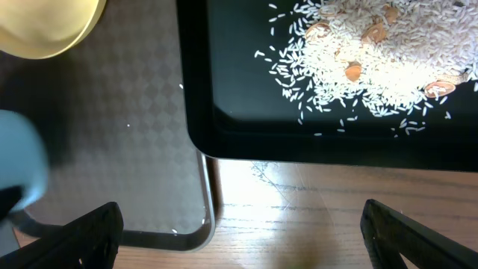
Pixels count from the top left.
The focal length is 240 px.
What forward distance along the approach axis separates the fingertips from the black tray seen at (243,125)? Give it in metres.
About 0.139 metres.
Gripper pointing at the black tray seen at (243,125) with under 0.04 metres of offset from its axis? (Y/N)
Y.
